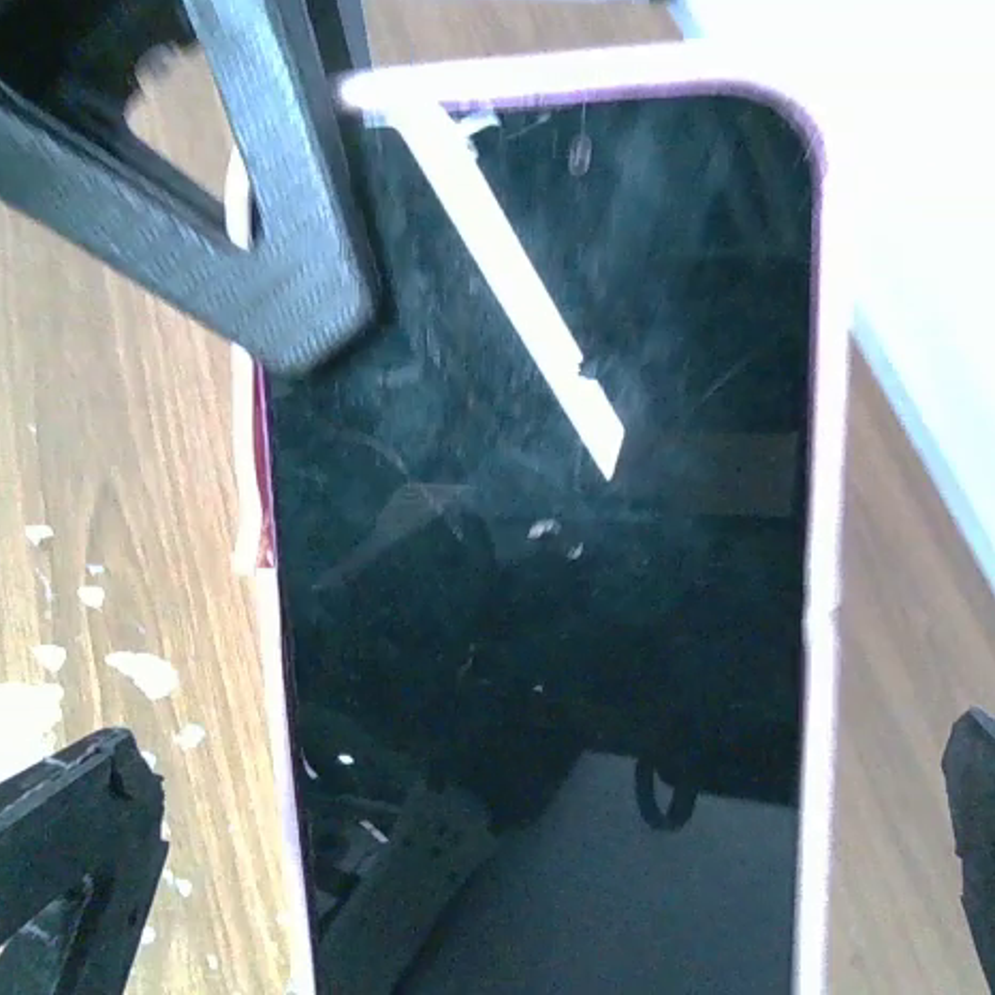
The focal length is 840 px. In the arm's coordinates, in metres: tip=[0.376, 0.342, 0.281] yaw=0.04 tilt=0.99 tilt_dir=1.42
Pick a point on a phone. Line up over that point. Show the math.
Phone: at (554, 494)
Where the gripper would land: (512, 798)
Error right in the image ≈ -0.002 m
Error up in the image ≈ 0.032 m
Image right, in the arm's axes = (cos(yaw), sin(yaw)) = (cos(0.04), sin(0.04)) = (0.999, 0.040)
Image up, in the arm's axes = (-sin(yaw), cos(yaw)) = (-0.040, 0.999)
Move = error right * image right + error up * image up = -0.002 * (0.999, 0.040) + 0.032 * (-0.040, 0.999) = (-0.003, 0.032) m
Goal = tip + move = (0.376, 0.342) + (-0.003, 0.032) = (0.373, 0.374) m
Length of the move = sqrt((-0.003)^2 + 0.032^2) = 0.032 m
Already lined up (within 0.02 m)? 0.032 >= 0.02, so no
